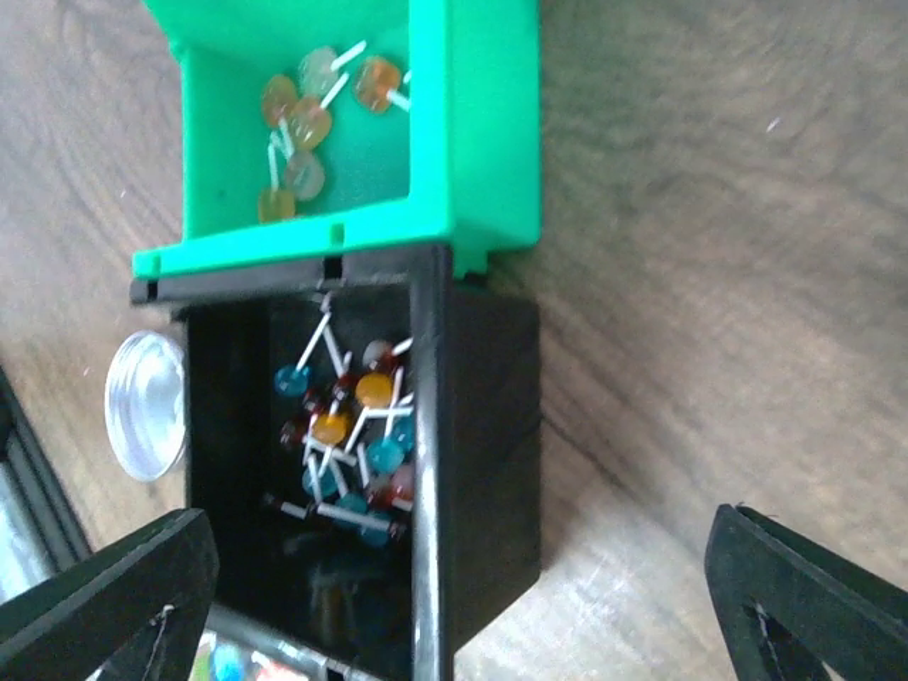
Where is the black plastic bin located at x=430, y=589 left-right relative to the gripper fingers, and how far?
0.7 centimetres left

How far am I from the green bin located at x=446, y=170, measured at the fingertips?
About 8.4 centimetres

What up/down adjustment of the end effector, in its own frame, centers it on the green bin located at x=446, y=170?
5.2 centimetres up

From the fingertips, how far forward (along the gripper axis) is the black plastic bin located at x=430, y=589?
About 2.1 centimetres

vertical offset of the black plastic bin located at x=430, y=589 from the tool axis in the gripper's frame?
3.7 centimetres down

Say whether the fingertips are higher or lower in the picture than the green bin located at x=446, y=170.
Lower

